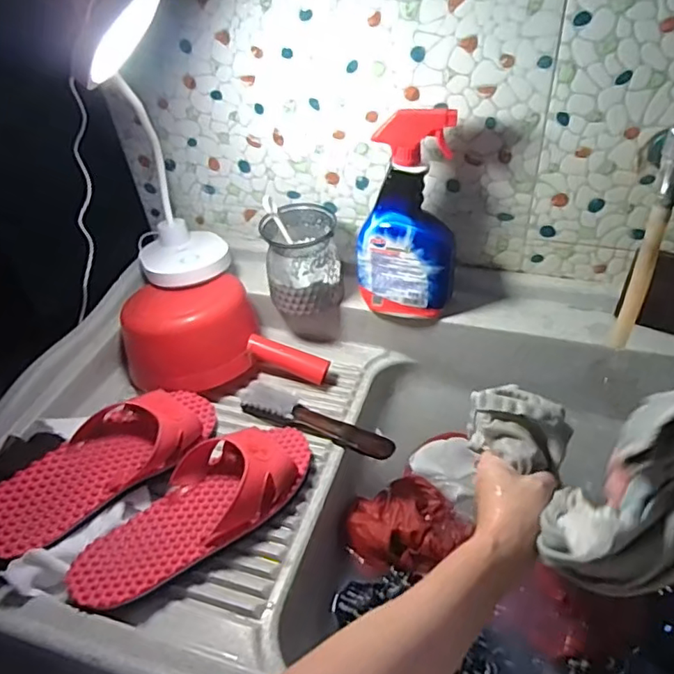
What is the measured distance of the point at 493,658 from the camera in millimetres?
571

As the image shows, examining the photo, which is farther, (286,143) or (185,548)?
(286,143)

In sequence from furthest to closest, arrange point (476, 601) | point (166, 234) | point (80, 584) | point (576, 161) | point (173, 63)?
1. point (166, 234)
2. point (173, 63)
3. point (576, 161)
4. point (80, 584)
5. point (476, 601)

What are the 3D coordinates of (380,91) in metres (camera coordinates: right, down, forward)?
(0.053, -0.297, 0.640)

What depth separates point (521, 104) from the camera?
599 mm

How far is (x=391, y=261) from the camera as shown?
2.301ft

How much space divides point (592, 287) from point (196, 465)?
1.821ft

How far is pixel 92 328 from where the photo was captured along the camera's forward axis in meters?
0.768

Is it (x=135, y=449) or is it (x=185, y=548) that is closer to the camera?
(x=185, y=548)

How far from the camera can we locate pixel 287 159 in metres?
0.746

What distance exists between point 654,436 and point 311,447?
15.99 inches

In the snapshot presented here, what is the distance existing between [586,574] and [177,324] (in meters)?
0.524

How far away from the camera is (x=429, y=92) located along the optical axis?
2.044 ft

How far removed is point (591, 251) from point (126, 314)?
2.029ft

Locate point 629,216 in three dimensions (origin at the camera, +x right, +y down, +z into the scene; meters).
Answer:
(0.360, -0.149, 0.652)

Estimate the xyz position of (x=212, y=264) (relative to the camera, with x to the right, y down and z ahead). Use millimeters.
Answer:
(-174, -103, 771)

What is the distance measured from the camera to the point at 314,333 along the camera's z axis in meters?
0.824

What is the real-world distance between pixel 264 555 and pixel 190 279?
0.379 metres

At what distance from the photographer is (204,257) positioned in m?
0.784

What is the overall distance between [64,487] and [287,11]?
57.3 cm

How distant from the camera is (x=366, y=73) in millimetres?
631

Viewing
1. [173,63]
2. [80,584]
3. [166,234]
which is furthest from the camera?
[166,234]

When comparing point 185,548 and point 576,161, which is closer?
point 185,548
